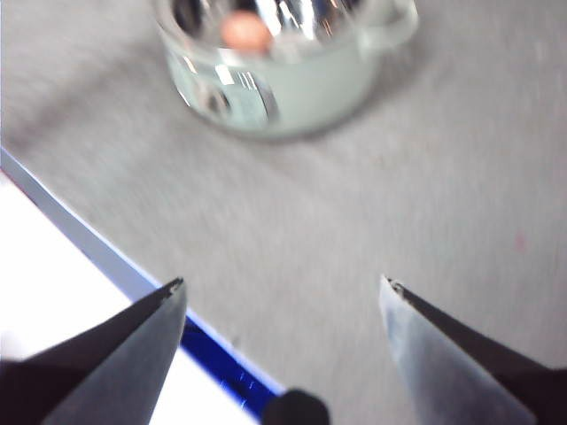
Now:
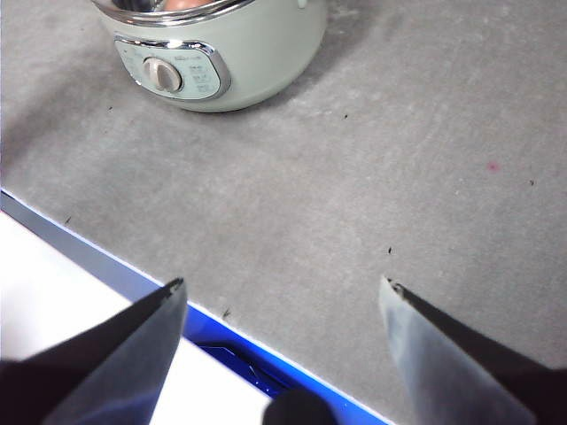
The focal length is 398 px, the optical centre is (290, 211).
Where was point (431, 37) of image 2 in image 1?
[478, 98]
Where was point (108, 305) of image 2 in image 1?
hidden
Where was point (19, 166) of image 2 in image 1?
[49, 151]
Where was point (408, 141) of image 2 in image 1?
[439, 202]
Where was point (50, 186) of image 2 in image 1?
[79, 179]
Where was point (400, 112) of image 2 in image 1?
[436, 170]
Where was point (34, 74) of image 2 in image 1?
[76, 58]
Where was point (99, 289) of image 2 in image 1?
[114, 295]
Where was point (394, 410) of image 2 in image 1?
out of view
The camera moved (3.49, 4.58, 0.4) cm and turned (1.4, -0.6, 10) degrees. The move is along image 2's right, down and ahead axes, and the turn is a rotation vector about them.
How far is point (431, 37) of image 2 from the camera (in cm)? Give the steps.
In image 1: (478, 98)
Lens distortion: small
Corrected for the turn = (478, 98) rotated by (-1.4, 0.6, -10) degrees = (460, 77)
Disparity in y = 77 − 37 = 40 px
Pixels from centre = 77 − 211 = -134 px
Depth = (focal length × move down − pixels from centre × move ahead) ÷ disparity = (398 × 4.58 − (-134) × 0.4) ÷ 40 = (1822.84 − (-53.6)) ÷ 40 = 1876.44 ÷ 40 = 46.9 cm
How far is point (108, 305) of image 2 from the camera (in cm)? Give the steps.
In image 1: hidden, so can't triangulate
Depth ≈ 38.5 cm
